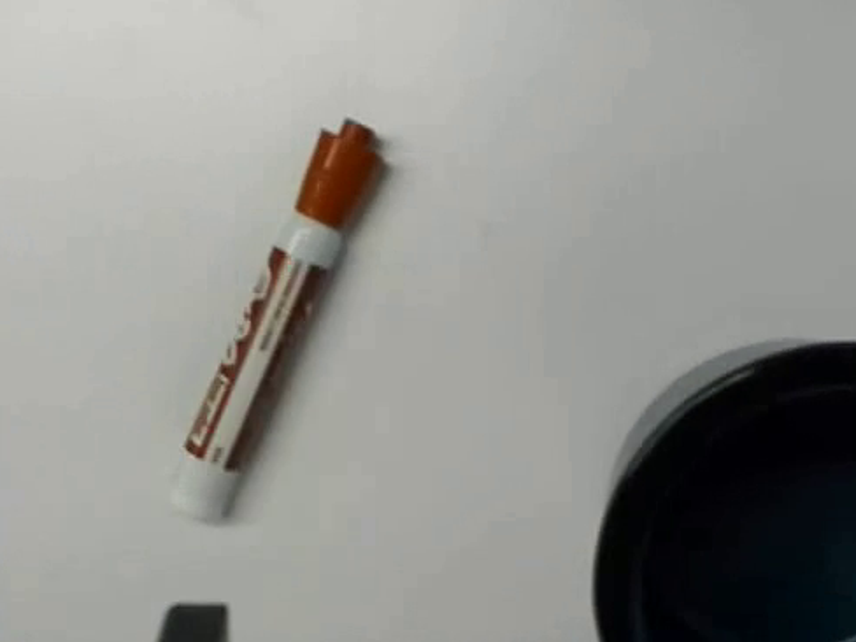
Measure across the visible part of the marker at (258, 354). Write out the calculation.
Real size ≈ 12.3 cm
Endpoints: (188, 514), (361, 125)
Apparent size = sqrt((361 - 188)^2 + (514 - 125)^2) = 426 px
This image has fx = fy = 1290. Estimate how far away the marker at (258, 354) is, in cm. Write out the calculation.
Depth = focal length * real size / apparent size = 1290 * 12.3 / 426 = 37.2 cm
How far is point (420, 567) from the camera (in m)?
0.378
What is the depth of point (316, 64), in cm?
35.7
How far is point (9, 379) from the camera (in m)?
0.392
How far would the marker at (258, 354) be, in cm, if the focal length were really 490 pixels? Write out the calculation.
Depth = focal length * real size / apparent size = 490 * 12.3 / 426 = 14.1 cm
